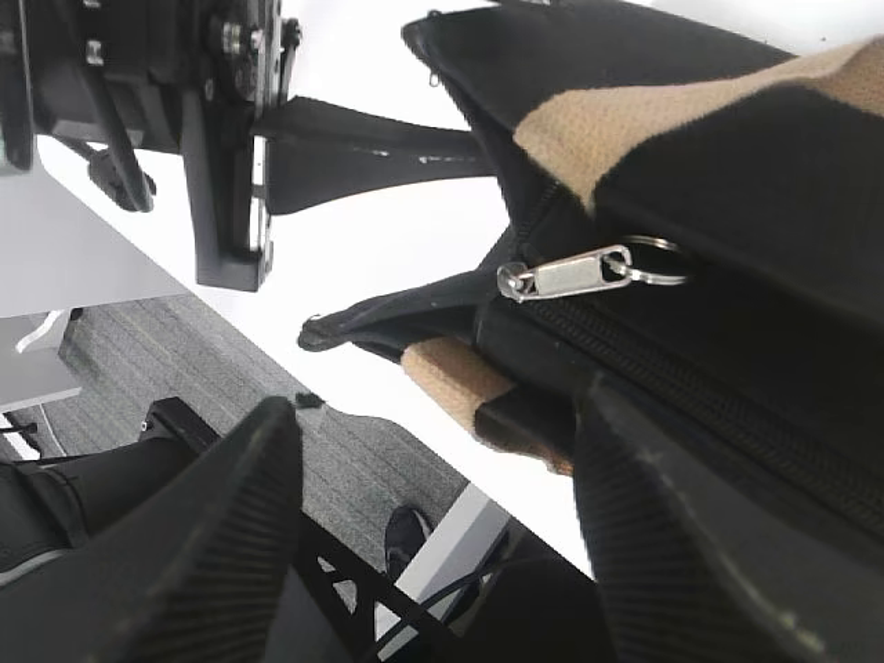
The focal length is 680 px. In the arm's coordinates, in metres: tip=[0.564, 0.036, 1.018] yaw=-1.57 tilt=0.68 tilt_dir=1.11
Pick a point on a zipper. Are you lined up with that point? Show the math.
Zipper: pixel (665, 377)
Going straight down, the gripper lands at: (566, 383)
Gap right in the image ≈ 0.023 m
Gap up in the image ≈ 0.004 m
Image right, in the arm's axes = (cos(yaw), sin(yaw)) = (cos(-1.57), sin(-1.57)) = (0.001, -1.000)
Image up, in the arm's axes = (-sin(yaw), cos(yaw)) = (1.000, 0.001)
Move = gap right · image right + gap up · image up = 0.023 · (0.001, -1.000) + 0.004 · (1.000, 0.001) = (0.004, -0.023) m
Goal = tip + move = (0.564, 0.036) + (0.004, -0.023) = (0.568, 0.013) m
Distance to move = √(0.004² + (-0.023)²) = 0.023 m
Lined up (within 0.02 m)? 0.023 ≥ 0.02, so no
